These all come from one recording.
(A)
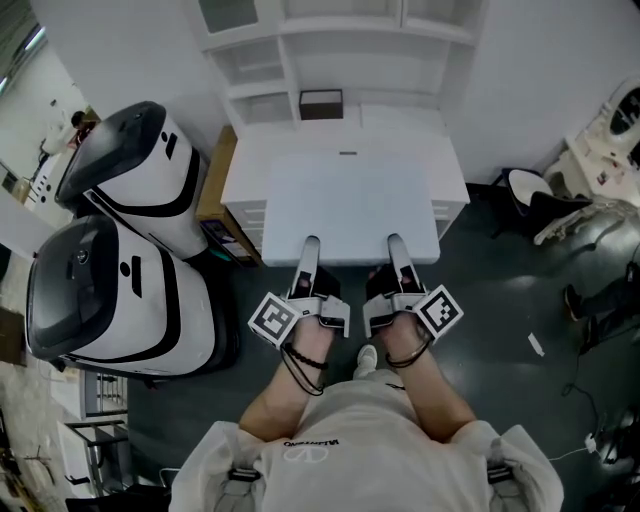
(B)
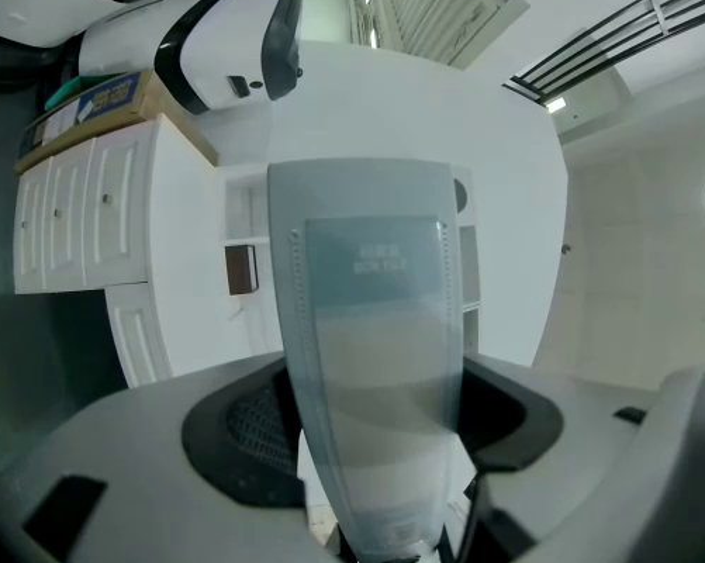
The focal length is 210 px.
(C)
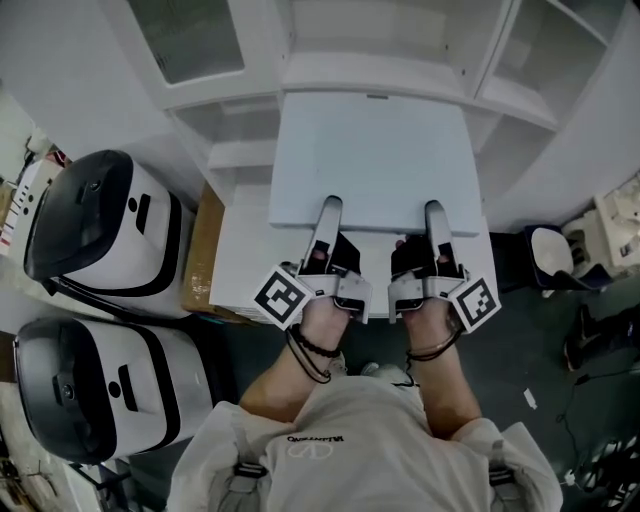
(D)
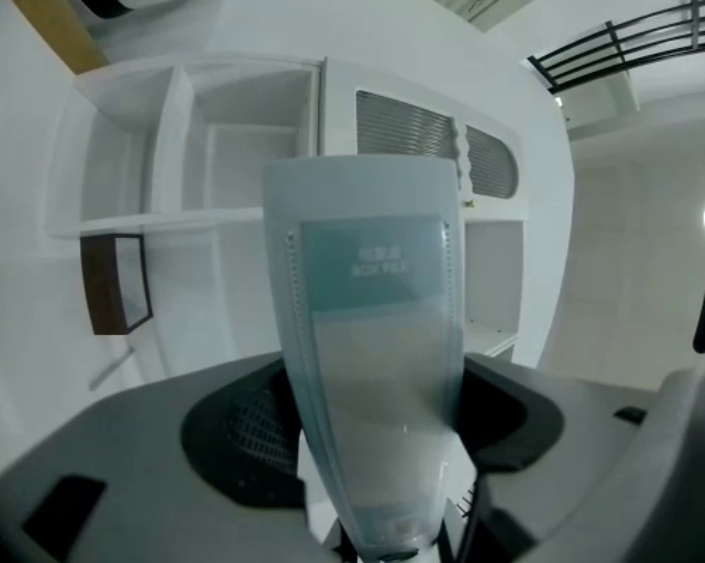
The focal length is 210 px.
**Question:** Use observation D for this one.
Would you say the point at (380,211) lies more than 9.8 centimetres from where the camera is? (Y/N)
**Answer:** N

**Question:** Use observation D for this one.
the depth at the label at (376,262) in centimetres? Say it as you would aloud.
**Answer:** eight centimetres

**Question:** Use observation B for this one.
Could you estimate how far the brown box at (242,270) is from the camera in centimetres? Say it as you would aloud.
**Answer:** eighty-two centimetres

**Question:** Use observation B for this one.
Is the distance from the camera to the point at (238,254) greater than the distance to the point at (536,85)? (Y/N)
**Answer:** N

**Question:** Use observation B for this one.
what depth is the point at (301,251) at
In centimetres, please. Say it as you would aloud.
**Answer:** eight centimetres

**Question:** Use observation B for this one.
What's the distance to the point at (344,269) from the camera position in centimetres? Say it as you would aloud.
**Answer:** eight centimetres

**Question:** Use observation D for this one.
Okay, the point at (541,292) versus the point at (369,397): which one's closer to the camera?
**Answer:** the point at (369,397)

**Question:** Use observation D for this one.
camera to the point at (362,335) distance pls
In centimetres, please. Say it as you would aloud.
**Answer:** eight centimetres

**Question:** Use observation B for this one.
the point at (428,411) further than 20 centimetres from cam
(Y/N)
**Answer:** N

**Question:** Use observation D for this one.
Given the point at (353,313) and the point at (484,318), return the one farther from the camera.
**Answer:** the point at (484,318)

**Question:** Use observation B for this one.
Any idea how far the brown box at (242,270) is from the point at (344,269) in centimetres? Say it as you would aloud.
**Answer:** eighty-six centimetres

